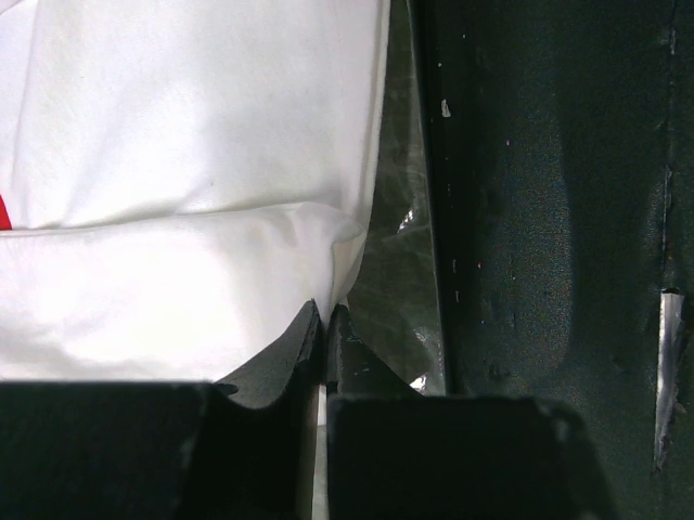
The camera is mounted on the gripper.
In this picture, how far from the camera is the spot at (34, 250)? Round it.
Maybe 21 cm.
Work out how far the spot at (180, 115) is from the camera's viewpoint. Round it.
Its depth is about 17 cm.
Could you estimate how far the spot at (429, 83) is from the camera? Round it.
14 cm from the camera.
I want to know how far the spot at (227, 85) is from the camera. Round it.
The camera is 16 cm from the spot at (227, 85).
What's the distance from my viewpoint to the spot at (34, 275)? Round it.
Close to 22 cm.
